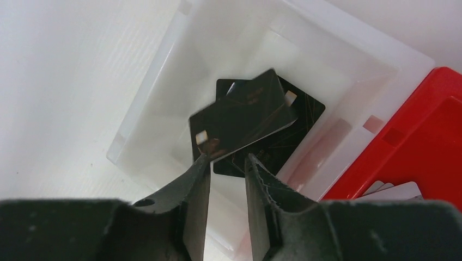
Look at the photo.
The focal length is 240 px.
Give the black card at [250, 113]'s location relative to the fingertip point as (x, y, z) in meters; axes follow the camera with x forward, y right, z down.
[0.019, 0.017, -0.029]
